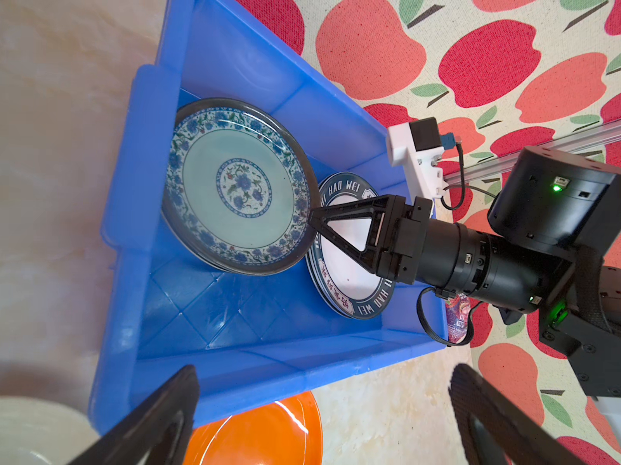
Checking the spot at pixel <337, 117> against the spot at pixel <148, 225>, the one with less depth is the spot at pixel <148, 225>.
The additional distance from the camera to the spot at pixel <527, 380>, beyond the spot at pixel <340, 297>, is 308mm.
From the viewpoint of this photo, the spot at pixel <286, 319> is 284mm away.
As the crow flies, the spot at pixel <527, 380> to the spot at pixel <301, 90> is 807mm.
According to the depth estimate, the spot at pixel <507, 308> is 213mm from the camera.
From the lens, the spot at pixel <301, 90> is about 241mm away.
